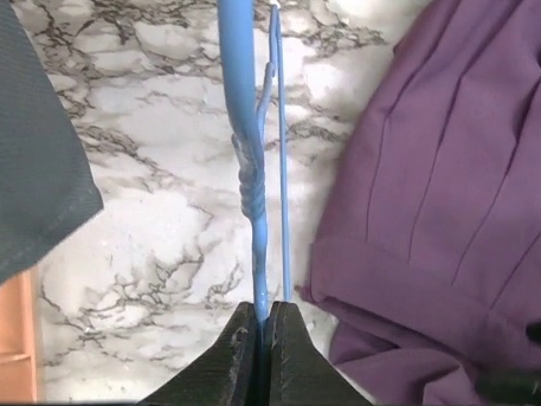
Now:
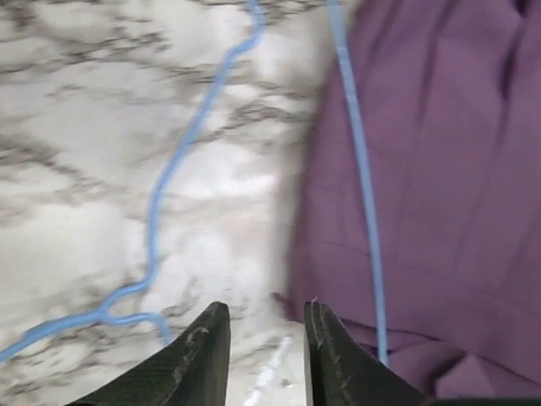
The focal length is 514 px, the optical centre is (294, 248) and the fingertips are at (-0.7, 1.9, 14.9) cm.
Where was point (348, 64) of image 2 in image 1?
[385, 95]
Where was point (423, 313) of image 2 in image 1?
[424, 313]
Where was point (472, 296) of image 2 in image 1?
[468, 304]
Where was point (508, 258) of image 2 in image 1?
[502, 276]
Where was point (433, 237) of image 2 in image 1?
[440, 249]
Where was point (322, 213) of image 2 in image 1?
[346, 219]
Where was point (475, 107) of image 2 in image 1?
[489, 141]
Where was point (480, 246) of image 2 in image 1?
[479, 262]
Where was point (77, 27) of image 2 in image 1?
[167, 45]
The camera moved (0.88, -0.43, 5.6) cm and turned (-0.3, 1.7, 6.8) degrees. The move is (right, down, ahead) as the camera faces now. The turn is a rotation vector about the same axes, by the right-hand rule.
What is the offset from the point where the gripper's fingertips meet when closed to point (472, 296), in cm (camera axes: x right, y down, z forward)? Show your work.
Same point in image 1: (468, 304)
Lens distortion: small, but the shift is too small to rely on once the turn is undone
Estimated depth ≈ 32.0 cm
Right of the camera = (x − centre x) × depth / focal length = (472 − 294) × 32.0 / 514 = 11.1 cm
Down from the camera = (y − centre y) × depth / focal length = (296 − 248) × 32.0 / 514 = 3.0 cm
From the fingertips = (right, down, depth) − fingertips = (11.1, 3.0, 32.0) − (-0.7, 1.9, 14.9) = (11.8, 1.1, 17.1) cm
Is that point where the fingertips would close? no
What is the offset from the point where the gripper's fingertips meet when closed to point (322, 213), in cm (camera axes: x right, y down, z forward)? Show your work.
Same point in image 1: (346, 219)
Lens distortion: small
With the camera's turn undone = (346, 219) rotated by (0.3, -1.7, -6.8) degrees = (327, 211)
Parallax in x = 327 − 322 = 5 px, too small to triangulate
Estimated depth ≈ 28.6 cm
Right of the camera = (x − centre x) × depth / focal length = (322 − 294) × 28.6 / 514 = 1.6 cm
Down from the camera = (y − centre y) × depth / focal length = (213 − 248) × 28.6 / 514 = -1.9 cm
From the fingertips = (right, down, depth) − fingertips = (1.6, -1.9, 28.6) − (-0.7, 1.9, 14.9) = (2.3, -3.8, 13.7) cm
Is that point where the fingertips would close? no
